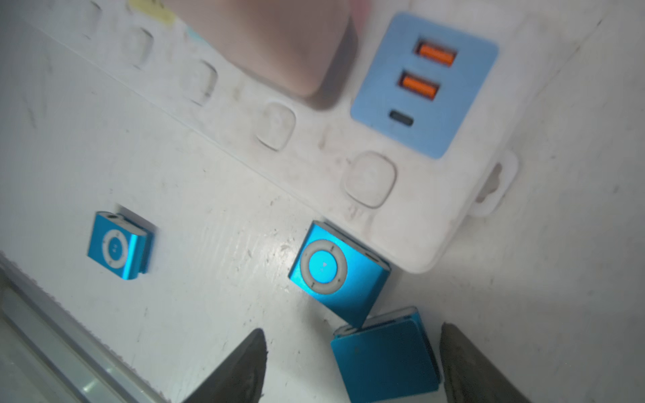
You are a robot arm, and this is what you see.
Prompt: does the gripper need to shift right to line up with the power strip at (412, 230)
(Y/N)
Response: Y

